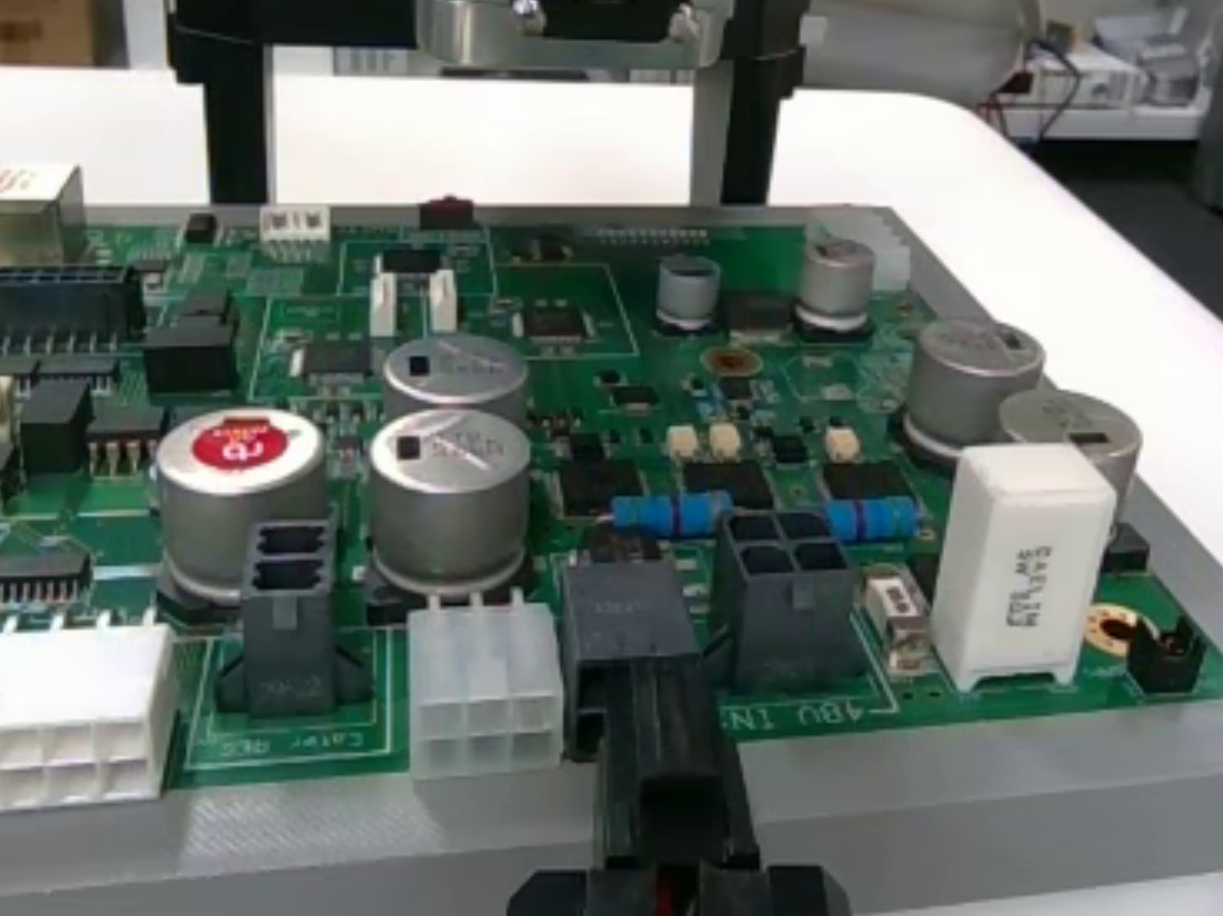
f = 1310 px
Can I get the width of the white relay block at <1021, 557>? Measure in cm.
around 1.6 centimeters

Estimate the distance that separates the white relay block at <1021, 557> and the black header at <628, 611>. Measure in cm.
around 4.1 centimeters

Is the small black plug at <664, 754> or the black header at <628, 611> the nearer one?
the small black plug

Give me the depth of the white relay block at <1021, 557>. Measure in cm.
around 13.4 centimeters

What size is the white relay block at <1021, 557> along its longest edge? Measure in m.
around 0.025 meters

